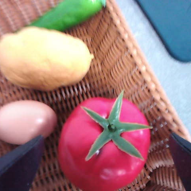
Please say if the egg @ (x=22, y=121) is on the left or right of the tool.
left
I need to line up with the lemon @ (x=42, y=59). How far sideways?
6.3cm left
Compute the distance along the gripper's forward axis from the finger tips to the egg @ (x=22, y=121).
4.7cm
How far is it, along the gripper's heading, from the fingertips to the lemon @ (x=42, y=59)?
7.0cm
